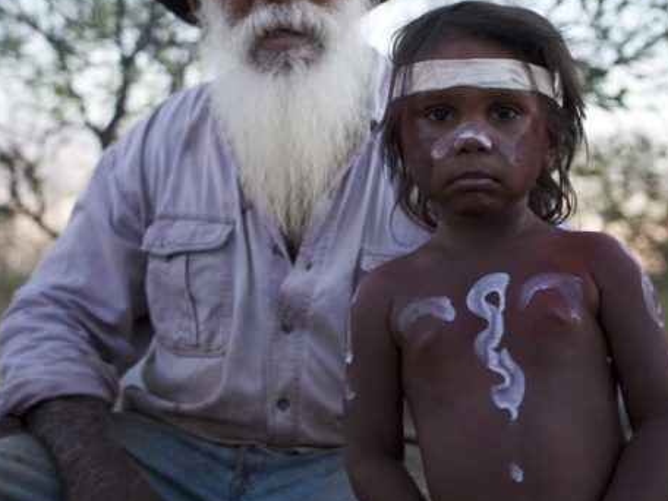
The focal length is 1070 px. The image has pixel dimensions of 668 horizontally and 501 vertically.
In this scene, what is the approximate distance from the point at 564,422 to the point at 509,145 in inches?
18.6

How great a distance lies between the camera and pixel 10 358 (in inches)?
98.0

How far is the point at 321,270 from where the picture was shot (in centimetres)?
247

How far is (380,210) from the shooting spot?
250 cm

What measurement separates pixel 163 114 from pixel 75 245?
431 millimetres

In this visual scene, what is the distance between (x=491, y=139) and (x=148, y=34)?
246 centimetres

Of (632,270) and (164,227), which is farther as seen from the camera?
(164,227)

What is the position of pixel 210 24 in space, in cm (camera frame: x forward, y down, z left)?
(291, -61, 33)

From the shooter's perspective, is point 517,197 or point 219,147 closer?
point 517,197

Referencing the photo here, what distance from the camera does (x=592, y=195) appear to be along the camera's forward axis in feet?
13.7

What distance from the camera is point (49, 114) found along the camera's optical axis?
13.4ft

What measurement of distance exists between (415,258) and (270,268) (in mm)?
695

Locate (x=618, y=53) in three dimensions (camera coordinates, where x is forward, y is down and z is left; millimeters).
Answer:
(3477, -654, -945)

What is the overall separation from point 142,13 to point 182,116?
4.65 feet

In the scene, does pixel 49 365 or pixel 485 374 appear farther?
pixel 49 365

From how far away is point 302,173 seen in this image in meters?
2.58

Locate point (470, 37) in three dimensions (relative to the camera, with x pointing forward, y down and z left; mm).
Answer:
(1891, -382, -245)

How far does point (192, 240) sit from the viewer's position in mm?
2583

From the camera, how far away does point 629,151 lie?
4136 mm

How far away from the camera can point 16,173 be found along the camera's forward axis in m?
4.17

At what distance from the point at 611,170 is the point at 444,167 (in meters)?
2.54
